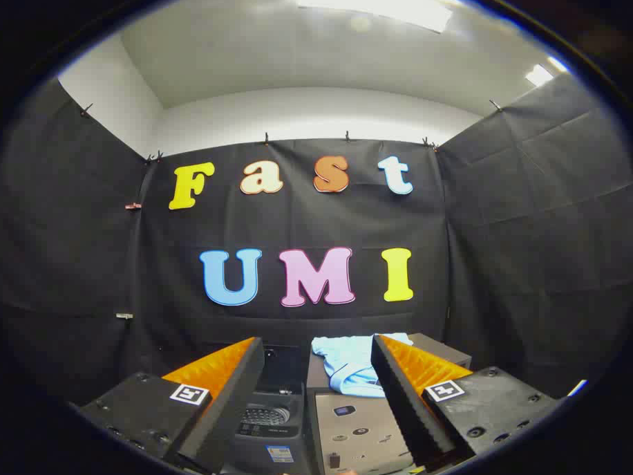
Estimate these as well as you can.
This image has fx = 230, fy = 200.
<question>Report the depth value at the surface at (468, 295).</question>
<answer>89.7 centimeters.</answer>
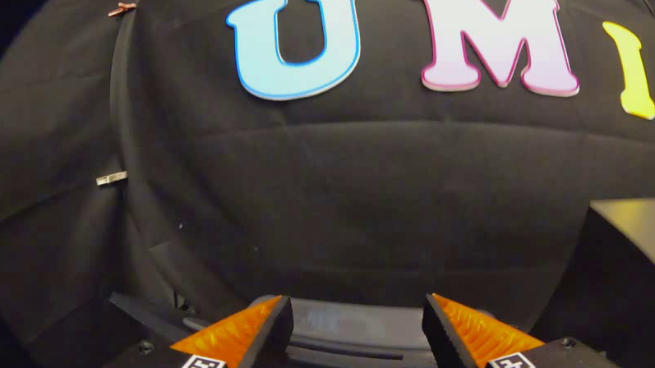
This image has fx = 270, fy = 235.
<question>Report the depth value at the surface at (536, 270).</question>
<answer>47.9 centimeters.</answer>
